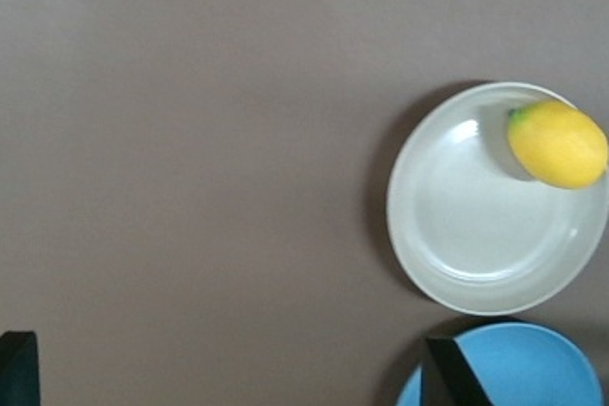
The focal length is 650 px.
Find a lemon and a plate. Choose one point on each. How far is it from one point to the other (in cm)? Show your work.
Lemon: at (556, 140), depth ≈ 49.8 cm
Plate: at (492, 240), depth ≈ 55.6 cm
Difference across the image ≈ 9.3 cm
Depth difference = 55.6 − 49.8 = 5.8 cm
Straight-line distance = √(difference across the image² + depth difference²) = √(9.3² + 5.8²) = 11.0 cm
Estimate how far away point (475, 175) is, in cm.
54.5
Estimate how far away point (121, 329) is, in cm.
52.4
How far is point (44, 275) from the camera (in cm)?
50.8
